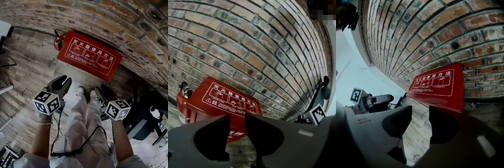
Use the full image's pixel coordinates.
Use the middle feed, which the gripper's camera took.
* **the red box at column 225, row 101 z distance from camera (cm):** 24
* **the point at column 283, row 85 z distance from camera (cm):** 46
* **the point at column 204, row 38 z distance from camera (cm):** 20
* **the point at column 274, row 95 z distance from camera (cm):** 49
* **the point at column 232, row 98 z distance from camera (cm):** 28
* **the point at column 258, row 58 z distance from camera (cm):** 33
